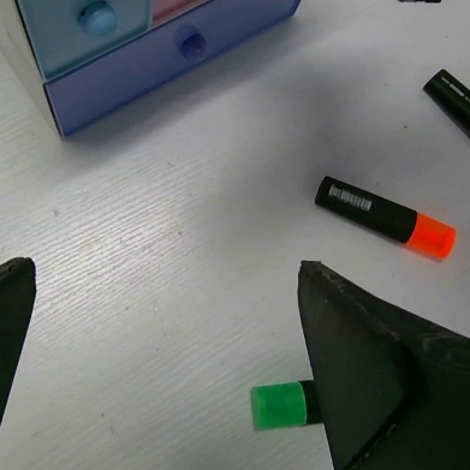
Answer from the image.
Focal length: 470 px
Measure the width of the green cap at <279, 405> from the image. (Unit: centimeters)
3.4 cm

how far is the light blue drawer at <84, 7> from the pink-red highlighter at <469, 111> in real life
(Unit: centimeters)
31.8 cm

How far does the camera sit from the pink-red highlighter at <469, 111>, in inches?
15.0 in

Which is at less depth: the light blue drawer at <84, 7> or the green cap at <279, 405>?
The light blue drawer

